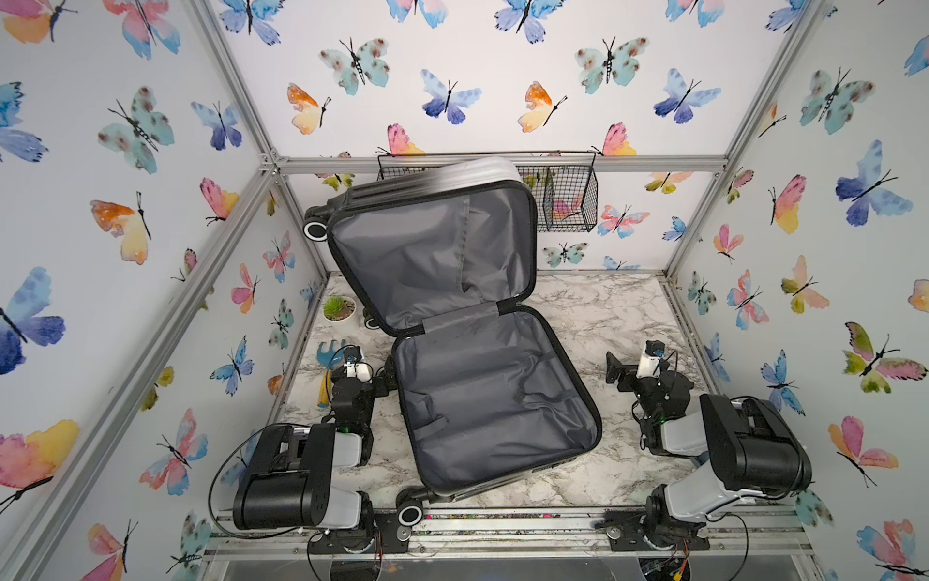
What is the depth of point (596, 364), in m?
1.015
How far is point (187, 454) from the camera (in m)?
0.710
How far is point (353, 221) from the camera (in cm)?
68.3
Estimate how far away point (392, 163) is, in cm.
94.7
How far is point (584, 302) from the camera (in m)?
1.152
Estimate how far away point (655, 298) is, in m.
1.171
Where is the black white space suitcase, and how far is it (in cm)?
(488, 386), 94.9 cm
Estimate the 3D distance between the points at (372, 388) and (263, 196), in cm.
53.9
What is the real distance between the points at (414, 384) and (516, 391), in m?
0.265
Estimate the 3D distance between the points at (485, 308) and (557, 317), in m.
0.260
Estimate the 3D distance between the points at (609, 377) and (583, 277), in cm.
45.0
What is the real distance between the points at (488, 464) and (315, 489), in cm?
44.0
